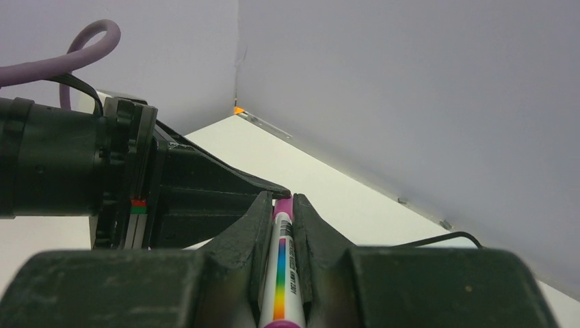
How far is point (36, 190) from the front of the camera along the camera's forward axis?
0.432 ft

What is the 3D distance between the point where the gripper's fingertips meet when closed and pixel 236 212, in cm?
3.5

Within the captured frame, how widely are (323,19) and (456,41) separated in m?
0.265

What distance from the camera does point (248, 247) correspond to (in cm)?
8.0

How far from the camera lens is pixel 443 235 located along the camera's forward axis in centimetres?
57.6

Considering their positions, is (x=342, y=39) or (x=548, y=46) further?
(x=342, y=39)

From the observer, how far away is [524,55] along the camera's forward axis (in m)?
0.443

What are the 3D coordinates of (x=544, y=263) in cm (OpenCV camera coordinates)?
(48.2, 18.8, 55.0)

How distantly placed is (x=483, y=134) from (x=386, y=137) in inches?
7.21

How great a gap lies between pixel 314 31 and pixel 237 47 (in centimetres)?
25.7

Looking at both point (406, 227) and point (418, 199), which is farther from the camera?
point (418, 199)

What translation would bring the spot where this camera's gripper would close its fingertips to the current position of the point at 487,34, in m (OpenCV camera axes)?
(0.316, -0.221, 0.311)

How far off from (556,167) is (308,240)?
58.3 centimetres

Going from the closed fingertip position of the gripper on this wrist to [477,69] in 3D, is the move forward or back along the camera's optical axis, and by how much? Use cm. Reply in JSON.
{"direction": "forward", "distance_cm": 33.9}

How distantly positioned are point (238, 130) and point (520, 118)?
0.600m

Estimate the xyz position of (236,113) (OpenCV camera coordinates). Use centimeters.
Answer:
(-15.5, -15.3, 90.4)

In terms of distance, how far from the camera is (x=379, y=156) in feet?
2.229

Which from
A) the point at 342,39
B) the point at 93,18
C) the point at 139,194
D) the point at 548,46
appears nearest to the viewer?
the point at 139,194

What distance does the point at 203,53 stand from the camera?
730 mm

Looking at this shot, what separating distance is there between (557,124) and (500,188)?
0.142m

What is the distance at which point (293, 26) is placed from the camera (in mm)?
673

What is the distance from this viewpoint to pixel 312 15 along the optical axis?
2.073ft

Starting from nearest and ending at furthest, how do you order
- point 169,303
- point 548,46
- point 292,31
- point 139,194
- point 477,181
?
point 169,303
point 139,194
point 548,46
point 477,181
point 292,31

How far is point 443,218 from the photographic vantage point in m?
0.643

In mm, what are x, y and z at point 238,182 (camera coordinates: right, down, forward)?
(-27, 11, 165)

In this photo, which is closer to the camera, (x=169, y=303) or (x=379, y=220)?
(x=169, y=303)

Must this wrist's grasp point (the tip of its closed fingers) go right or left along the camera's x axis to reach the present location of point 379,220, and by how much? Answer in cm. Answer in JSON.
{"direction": "right", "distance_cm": 18.6}
